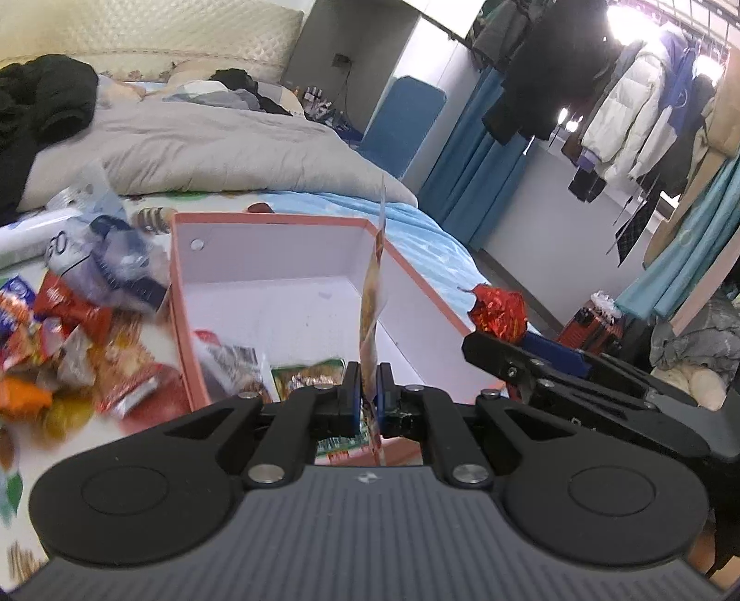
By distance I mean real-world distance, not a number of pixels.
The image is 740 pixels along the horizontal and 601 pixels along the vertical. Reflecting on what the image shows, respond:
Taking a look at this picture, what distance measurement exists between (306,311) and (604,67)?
158.3 centimetres

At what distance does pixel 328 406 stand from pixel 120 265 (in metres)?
0.375

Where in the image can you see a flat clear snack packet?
[373, 296]

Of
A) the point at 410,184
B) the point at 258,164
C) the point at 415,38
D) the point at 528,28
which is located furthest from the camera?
the point at 410,184

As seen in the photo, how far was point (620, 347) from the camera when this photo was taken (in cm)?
127.1

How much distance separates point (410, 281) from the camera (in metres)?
0.477

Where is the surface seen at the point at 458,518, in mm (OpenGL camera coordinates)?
(15, -38, -47)

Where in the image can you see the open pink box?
(278, 296)

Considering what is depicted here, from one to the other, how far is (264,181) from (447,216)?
1855 mm

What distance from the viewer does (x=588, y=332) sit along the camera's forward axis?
1392mm

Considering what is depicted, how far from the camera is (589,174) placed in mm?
1311

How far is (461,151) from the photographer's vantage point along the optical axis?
2.218m

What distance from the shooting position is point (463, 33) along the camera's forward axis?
157.3 cm

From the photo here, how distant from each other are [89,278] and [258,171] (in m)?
0.459

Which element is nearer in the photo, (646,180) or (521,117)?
(646,180)

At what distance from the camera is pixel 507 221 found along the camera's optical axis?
2224mm

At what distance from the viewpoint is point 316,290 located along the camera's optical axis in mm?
546

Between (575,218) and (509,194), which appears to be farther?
(509,194)

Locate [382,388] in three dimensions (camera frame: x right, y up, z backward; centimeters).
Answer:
(0.4, -3.4, -11.6)
